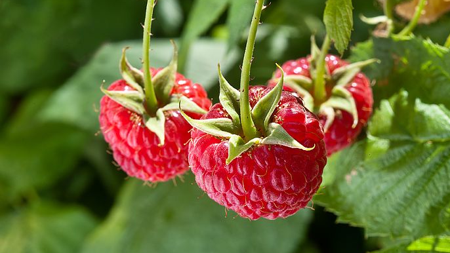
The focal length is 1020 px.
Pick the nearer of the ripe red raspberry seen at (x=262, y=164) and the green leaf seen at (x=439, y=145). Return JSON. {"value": "ripe red raspberry"}
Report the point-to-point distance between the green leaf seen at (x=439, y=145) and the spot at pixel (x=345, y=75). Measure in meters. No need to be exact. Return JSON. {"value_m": 0.02}
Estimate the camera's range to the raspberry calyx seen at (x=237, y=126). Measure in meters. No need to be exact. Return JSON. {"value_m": 0.15}
